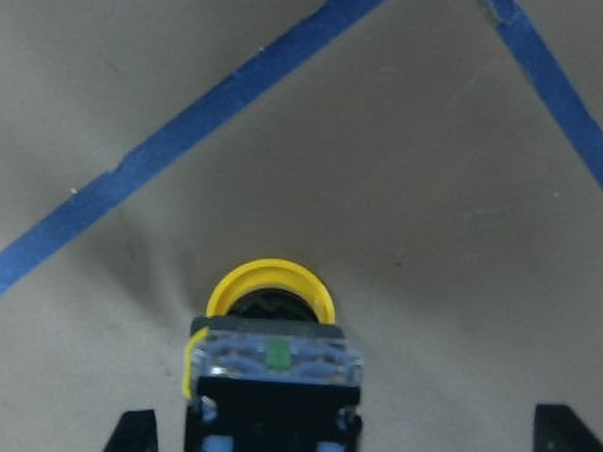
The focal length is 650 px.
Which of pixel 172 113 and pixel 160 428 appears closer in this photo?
pixel 172 113

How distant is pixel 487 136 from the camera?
19.6 cm

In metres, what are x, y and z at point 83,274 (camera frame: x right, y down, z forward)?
(-0.066, 0.015, 0.198)

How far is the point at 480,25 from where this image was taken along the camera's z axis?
7.46 inches

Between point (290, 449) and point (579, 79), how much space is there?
0.451 ft

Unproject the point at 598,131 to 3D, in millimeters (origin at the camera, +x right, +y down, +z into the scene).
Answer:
(90, -29, 198)

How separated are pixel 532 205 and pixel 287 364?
10.3cm

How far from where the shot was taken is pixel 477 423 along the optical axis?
21.6cm

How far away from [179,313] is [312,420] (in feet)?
0.264

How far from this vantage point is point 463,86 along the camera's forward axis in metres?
0.193

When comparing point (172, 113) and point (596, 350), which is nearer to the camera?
point (172, 113)

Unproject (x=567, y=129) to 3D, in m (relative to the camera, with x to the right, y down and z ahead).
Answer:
(0.080, -0.029, 0.197)

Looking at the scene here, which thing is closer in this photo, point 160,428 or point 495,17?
point 495,17

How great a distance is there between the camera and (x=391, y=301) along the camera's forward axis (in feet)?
0.674

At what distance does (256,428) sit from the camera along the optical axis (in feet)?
0.440

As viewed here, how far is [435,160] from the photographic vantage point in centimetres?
19.7

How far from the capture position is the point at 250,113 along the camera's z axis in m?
0.191

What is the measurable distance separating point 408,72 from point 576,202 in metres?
0.067

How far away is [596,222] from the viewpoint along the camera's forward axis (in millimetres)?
204

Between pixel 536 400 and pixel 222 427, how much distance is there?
0.404ft

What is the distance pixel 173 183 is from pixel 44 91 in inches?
1.79
